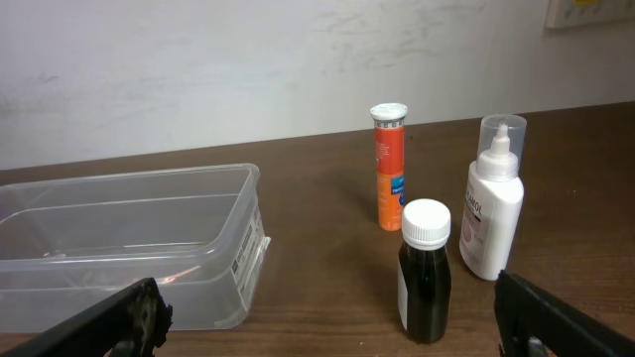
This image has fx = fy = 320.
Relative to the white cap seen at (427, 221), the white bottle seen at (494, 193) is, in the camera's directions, 7 centimetres to the right, 2 centimetres up and 4 centimetres forward.
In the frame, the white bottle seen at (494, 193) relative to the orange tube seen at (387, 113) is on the right.
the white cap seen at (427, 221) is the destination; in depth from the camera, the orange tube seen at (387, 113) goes closer
